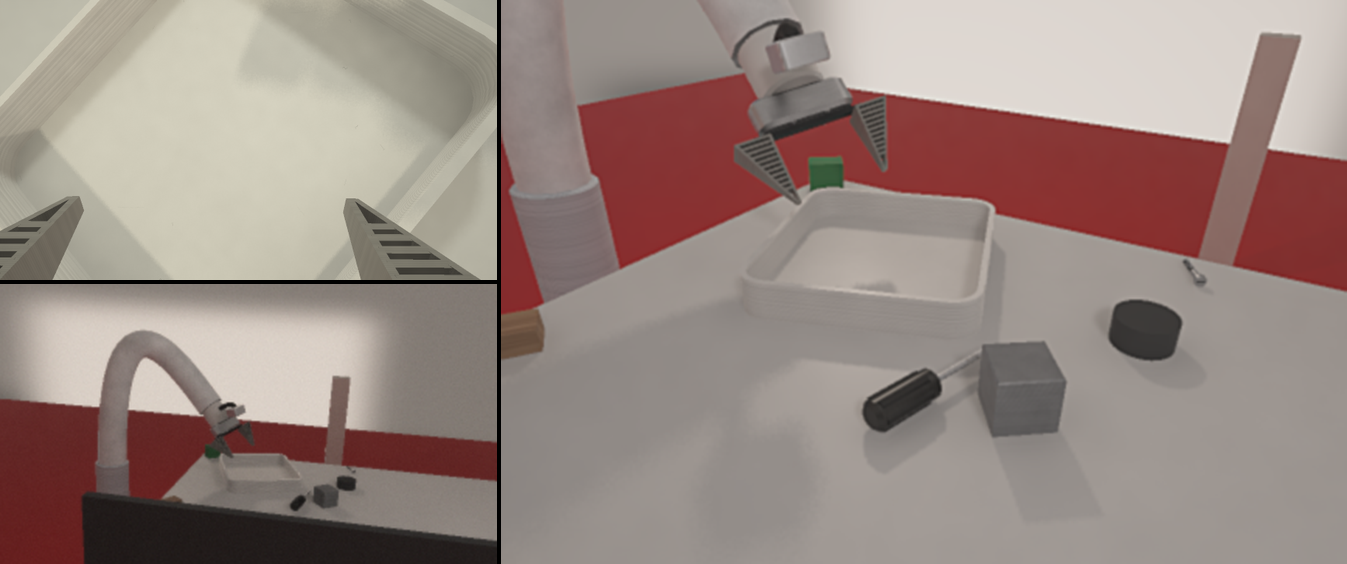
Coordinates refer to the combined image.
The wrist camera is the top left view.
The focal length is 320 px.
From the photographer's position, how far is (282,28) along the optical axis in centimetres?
19.2

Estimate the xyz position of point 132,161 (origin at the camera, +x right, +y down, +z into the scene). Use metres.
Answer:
(-0.068, 0.013, 0.190)

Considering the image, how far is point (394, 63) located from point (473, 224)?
8.9 centimetres

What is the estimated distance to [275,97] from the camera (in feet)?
0.600

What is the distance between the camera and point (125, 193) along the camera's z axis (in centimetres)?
18.6

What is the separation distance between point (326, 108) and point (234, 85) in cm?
5.5

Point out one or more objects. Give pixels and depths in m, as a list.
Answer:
- tray (243, 131): 0.182 m

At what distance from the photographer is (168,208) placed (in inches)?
7.07

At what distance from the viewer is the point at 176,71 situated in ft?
0.650

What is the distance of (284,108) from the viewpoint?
18.0 centimetres

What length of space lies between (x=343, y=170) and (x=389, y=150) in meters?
0.025

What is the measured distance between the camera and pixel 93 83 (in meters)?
0.207

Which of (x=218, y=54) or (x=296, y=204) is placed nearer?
(x=296, y=204)

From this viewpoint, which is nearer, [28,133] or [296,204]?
[296,204]

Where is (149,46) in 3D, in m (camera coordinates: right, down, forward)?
(-0.063, -0.059, 0.206)

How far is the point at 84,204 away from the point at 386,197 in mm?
168

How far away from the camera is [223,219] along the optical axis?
0.567 feet

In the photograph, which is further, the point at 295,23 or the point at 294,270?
the point at 295,23
